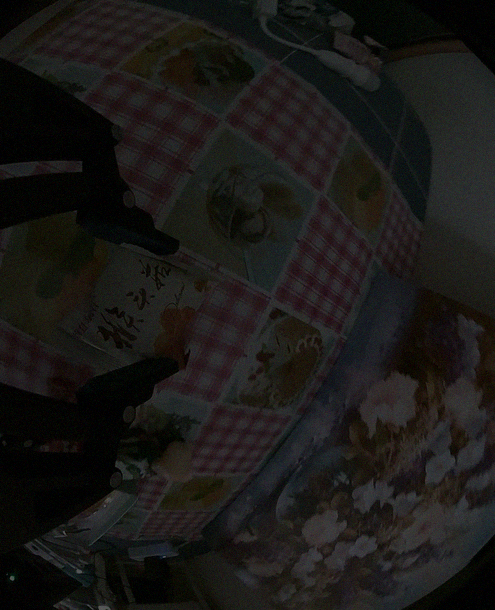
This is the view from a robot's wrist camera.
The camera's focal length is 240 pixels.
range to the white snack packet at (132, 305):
105 mm
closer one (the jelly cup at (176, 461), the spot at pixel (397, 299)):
the jelly cup at (176, 461)
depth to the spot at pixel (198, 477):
255 mm
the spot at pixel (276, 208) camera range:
202 mm
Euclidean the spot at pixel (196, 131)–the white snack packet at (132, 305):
156 mm
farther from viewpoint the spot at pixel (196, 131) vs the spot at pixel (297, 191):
the spot at pixel (297, 191)
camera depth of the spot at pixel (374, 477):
187 mm
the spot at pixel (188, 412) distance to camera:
221 mm
